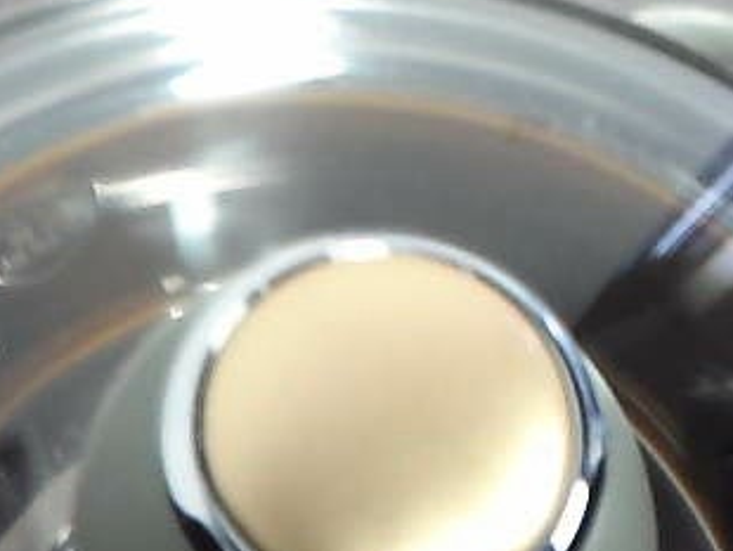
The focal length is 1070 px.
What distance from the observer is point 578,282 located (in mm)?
219

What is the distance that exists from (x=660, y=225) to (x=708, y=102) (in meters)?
0.027

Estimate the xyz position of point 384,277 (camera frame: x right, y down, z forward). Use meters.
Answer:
(0.002, 0.000, 0.123)

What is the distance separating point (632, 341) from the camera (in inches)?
8.63

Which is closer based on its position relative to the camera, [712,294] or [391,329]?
[391,329]

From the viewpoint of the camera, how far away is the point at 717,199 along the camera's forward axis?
0.212m

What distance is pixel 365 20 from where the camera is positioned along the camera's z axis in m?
0.212

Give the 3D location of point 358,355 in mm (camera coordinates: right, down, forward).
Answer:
(-1, 9, 117)

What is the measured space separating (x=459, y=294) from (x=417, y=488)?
2.3cm

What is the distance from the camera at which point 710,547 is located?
0.210m

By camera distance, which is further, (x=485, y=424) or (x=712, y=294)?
(x=712, y=294)

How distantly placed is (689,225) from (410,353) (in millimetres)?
114

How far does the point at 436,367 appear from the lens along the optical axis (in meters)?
0.117

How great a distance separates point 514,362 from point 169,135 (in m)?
0.109

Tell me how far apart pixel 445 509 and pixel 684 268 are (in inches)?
4.76

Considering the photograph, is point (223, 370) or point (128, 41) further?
point (128, 41)

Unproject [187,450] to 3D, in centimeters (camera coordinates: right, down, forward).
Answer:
(-1.8, 1.8, 11.1)

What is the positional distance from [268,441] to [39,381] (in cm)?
10.4

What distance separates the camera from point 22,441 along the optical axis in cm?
20.4

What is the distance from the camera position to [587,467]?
113 mm

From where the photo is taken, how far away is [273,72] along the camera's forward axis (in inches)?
8.20
